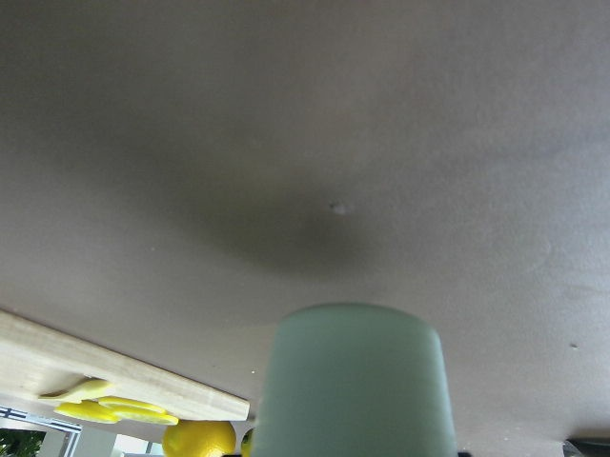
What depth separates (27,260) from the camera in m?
0.194

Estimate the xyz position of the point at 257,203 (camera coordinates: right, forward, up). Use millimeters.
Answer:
(-15, 135, 7)

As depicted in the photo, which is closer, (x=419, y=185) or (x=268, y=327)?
(x=419, y=185)

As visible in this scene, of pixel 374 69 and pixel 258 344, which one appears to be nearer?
pixel 374 69

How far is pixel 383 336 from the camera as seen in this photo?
13.6 centimetres

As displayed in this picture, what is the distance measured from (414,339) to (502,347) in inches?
3.81

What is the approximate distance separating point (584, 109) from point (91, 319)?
0.257 metres

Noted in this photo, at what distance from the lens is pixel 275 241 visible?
0.501 ft

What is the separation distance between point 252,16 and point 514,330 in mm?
172

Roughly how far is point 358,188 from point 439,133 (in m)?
0.029

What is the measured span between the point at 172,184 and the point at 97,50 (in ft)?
0.149

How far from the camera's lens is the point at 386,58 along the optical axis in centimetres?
8.6

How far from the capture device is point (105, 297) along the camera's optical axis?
0.221m

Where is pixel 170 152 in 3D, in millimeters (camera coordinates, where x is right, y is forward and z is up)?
(-37, 119, 20)

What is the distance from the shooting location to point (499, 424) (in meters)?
0.355

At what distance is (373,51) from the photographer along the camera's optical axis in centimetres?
8.5

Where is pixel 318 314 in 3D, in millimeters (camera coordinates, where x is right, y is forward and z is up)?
(4, 143, -28)

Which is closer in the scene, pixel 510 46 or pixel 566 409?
pixel 510 46

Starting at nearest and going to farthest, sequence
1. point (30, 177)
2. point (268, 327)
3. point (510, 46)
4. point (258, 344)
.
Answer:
1. point (510, 46)
2. point (30, 177)
3. point (268, 327)
4. point (258, 344)

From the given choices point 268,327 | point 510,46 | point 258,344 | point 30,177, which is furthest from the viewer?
point 258,344

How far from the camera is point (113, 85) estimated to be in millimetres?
101

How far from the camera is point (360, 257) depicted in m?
0.154
